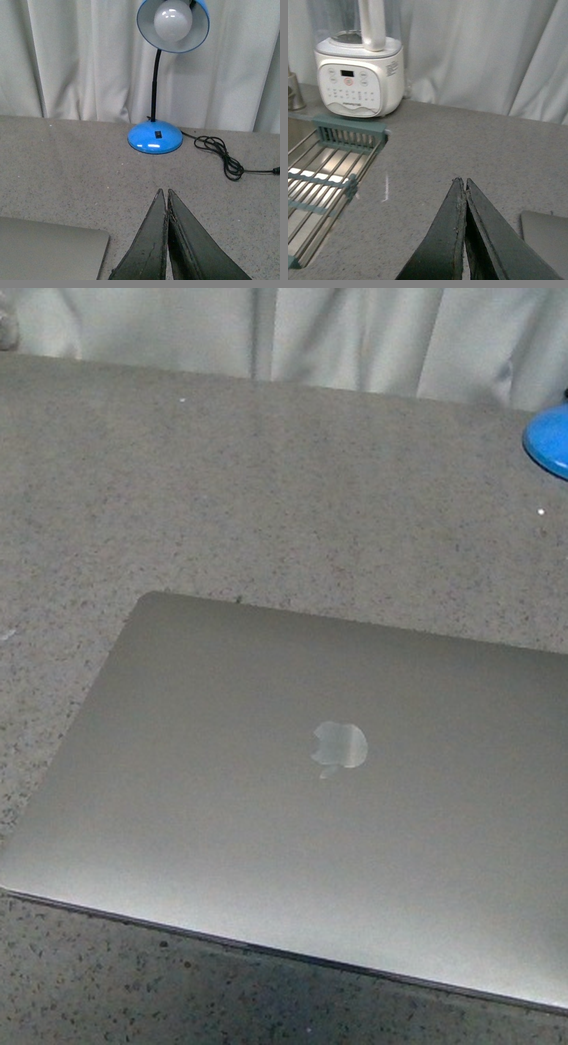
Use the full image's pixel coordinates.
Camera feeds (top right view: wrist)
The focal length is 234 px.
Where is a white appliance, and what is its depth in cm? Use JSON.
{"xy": [359, 76], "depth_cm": 52.4}
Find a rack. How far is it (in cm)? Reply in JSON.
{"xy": [304, 186], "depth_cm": 51.2}
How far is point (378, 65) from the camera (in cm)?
52.3
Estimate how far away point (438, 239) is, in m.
0.07
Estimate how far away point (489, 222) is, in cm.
7.2
